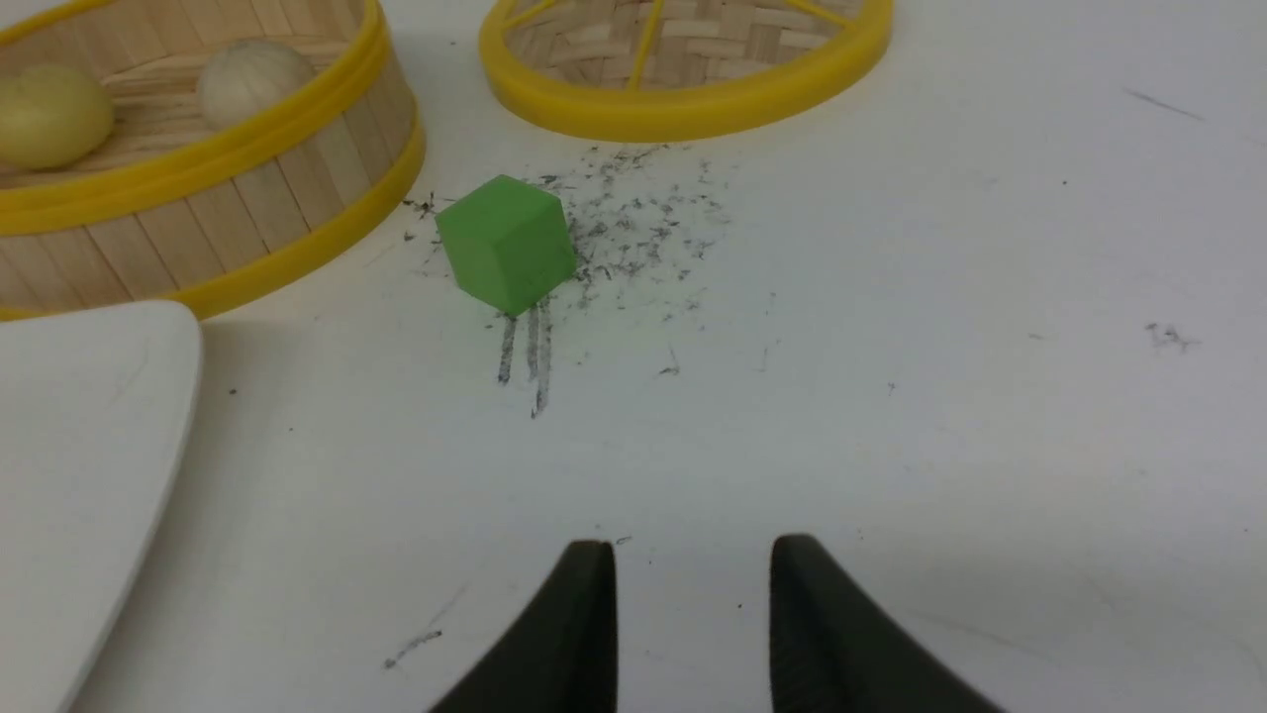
The width across the cube works out to 0.049 metres.
Along the camera's viewing axis, the yellow bun seen at x=50, y=116 is 0.386 metres out.
The z-distance from the camera to the cube is 0.314 metres.
Relative to the camera, the off-white bun seen at x=253, y=80 sits at a depth of 0.372 metres.
